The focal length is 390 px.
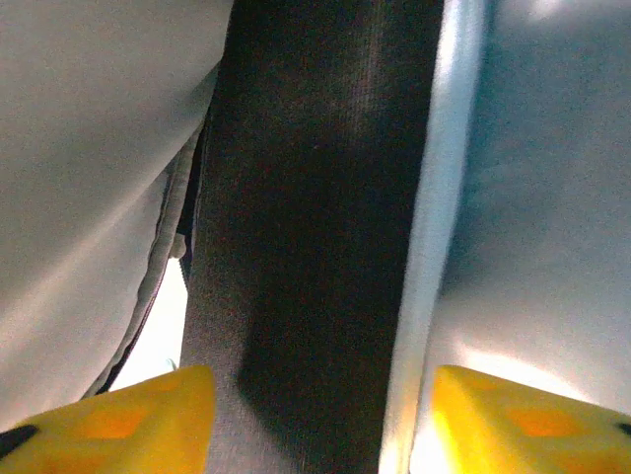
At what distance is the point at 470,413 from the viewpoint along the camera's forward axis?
2.80 inches

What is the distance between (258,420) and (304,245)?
0.052 meters

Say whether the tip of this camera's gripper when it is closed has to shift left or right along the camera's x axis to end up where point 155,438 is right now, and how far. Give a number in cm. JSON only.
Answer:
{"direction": "left", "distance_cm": 2.8}

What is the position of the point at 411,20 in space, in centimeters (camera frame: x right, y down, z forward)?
(2.1, -5.0, 8.7)

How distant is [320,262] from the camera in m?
0.102

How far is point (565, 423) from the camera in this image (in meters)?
0.067

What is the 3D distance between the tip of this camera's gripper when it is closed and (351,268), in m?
0.029

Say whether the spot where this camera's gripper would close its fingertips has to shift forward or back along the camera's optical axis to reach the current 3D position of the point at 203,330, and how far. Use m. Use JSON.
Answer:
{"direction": "forward", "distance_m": 0.028}

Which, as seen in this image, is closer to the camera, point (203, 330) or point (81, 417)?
point (81, 417)

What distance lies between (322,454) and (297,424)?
0.010 metres

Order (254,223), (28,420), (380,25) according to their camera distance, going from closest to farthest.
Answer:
(28,420), (380,25), (254,223)

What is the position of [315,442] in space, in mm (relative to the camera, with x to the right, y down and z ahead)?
(0, 54, 102)

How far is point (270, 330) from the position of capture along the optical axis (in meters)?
0.109

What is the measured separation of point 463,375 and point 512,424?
0.018 m

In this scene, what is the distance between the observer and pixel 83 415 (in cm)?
6.8

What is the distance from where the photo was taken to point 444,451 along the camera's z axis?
0.282ft

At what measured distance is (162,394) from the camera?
74mm

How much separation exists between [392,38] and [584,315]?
8.0 centimetres

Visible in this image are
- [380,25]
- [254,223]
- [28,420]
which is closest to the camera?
[28,420]

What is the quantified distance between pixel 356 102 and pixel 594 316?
76mm

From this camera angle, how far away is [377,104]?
0.299 feet

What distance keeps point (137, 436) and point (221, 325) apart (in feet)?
0.187

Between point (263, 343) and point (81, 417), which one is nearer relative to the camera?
point (81, 417)

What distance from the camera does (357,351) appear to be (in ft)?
0.317

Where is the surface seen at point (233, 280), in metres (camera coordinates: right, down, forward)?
(-0.025, 0.012, 0.116)

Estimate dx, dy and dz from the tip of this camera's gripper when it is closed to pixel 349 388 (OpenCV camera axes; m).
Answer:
(0.007, 0.003, 0.005)
